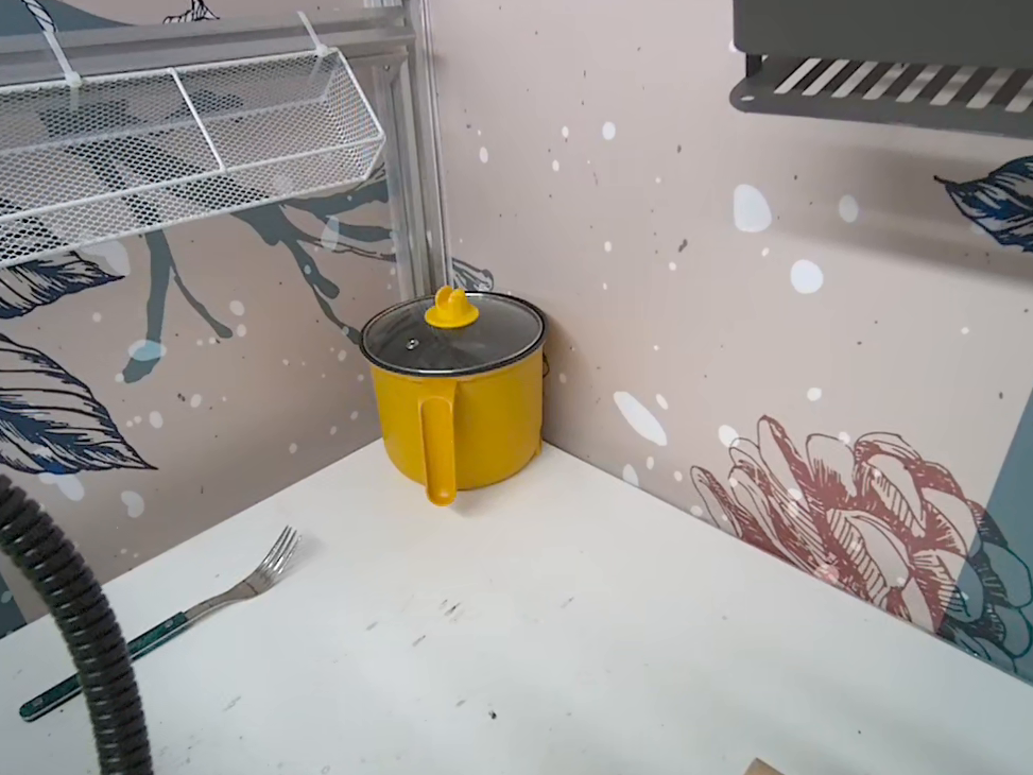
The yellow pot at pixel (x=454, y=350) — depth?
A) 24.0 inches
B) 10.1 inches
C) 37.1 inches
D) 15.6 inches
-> A
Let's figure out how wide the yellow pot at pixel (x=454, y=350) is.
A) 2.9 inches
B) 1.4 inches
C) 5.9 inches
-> C
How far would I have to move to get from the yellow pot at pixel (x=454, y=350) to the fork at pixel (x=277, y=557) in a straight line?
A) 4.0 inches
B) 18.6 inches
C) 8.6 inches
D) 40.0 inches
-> C
